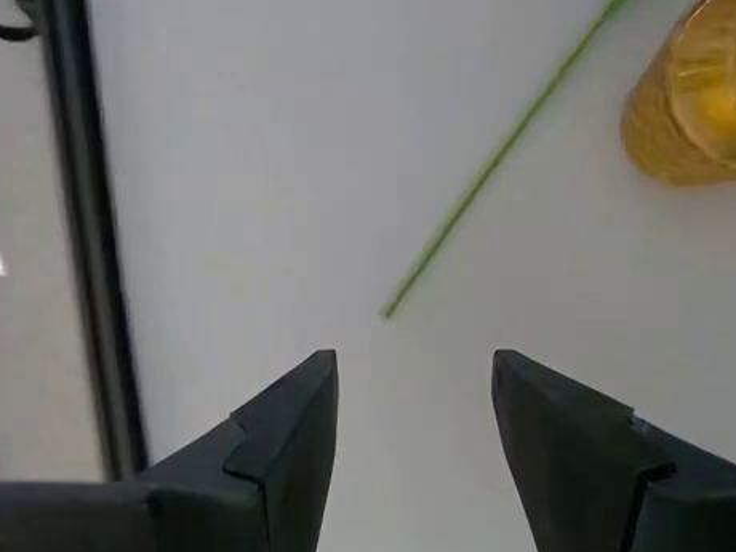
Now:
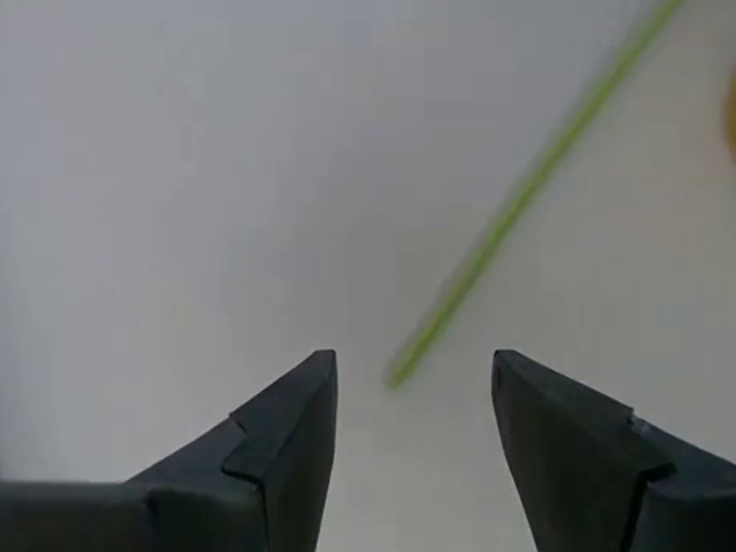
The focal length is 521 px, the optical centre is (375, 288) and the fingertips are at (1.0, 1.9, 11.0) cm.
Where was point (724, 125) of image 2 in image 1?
[620, 139]
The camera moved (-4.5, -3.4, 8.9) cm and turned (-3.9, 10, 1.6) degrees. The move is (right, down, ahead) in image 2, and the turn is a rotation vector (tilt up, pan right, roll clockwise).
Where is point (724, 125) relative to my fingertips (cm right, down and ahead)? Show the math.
In image 1: (620, 139)
Lens distortion: small
Without the rotation = (620, 139) rotated by (3.9, -10, -1.6) degrees = (516, 105)
Parallax in x = 516 - 724 = -208 px
Pixels from centre = 516 - 375 = 141 px
Depth = (focal length * move right - pixels from centre * move ahead) / parallax = (521 * (-4.5) - 141 * 8.9) / (-208) = (-2344.5 - 1254.9) / (-208) = -3599.4 / (-208) = 17.3 cm
Right of the camera ≈ 11.8 cm
Down from the camera ≈ -5.5 cm
Offset = (right, down, depth) - fingertips = (11.8, -5.5, 17.3) - (1.0, 1.9, 11.0) = (10.8, -7.4, 6.3) cm
Would closing now pinch that exact spot? no
